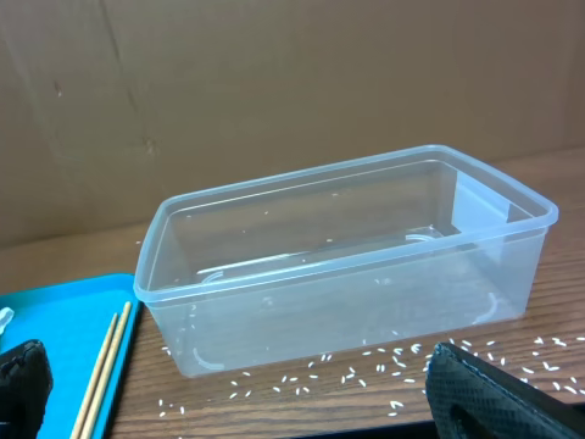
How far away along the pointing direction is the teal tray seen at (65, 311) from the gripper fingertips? 30.1 centimetres
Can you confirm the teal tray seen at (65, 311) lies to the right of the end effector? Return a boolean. false
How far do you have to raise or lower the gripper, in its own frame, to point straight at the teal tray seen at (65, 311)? down 22.0 centimetres
